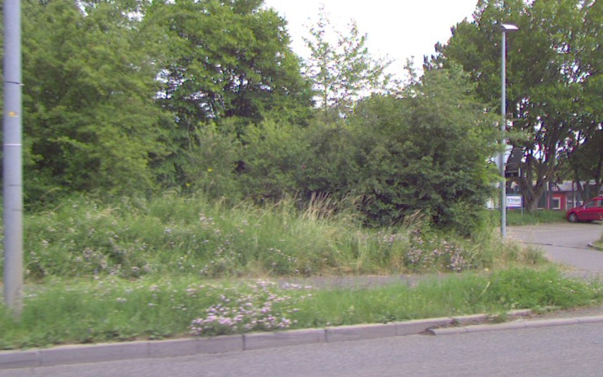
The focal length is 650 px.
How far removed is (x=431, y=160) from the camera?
656 inches

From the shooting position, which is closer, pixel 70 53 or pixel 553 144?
pixel 70 53

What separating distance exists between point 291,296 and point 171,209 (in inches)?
243

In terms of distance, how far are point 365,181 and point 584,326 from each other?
25.4 ft

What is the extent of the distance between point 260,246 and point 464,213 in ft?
18.0

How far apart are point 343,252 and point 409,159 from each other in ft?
10.6

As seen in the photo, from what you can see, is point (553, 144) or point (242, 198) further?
point (553, 144)

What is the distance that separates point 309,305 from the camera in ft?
25.7

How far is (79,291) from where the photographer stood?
3.71 metres

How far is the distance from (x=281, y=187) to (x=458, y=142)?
4473 mm

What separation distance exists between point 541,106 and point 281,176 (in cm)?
2637

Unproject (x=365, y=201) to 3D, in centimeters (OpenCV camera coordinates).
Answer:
(156, 31, 1614)

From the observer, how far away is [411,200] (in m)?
16.0

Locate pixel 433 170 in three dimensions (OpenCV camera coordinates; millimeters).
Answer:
(3132, -404, 15568)

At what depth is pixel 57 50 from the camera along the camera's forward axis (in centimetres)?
1376

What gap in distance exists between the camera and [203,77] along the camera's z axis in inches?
1017

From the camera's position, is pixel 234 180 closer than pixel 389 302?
No

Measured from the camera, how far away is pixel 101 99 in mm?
13693

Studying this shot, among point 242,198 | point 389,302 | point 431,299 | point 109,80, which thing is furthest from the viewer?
point 242,198

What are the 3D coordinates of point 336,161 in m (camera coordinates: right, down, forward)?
(0.90, -0.65, 16.86)

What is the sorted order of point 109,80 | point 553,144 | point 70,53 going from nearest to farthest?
1. point 109,80
2. point 70,53
3. point 553,144

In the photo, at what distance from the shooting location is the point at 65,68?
13.3 meters

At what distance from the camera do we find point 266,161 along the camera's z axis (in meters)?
16.9
